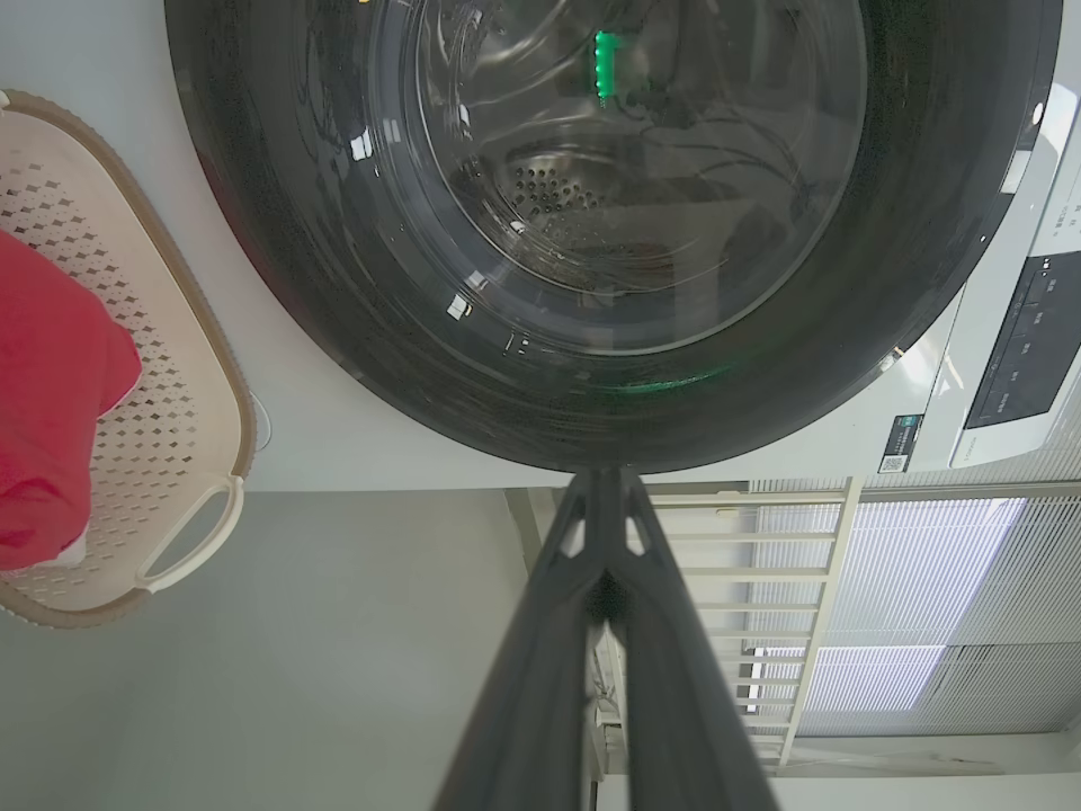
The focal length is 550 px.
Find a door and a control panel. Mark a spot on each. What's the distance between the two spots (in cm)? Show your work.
Door: at (604, 372), depth ≈ 40.9 cm
Control panel: at (1043, 339), depth ≈ 41.6 cm
Offset across the image ≈ 34.2 cm
Depth offset = 41.6 − 40.9 = 0.7 cm
Straight-line distance = √(offset across the image² + depth offset²) = √(34.2² + 0.7²) = 34.2 cm
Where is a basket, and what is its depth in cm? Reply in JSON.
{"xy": [222, 372], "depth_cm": 43.5}
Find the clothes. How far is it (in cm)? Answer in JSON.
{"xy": [8, 372], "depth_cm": 29.0}
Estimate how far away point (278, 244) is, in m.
0.34
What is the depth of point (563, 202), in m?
0.40
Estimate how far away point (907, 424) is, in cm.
45.6
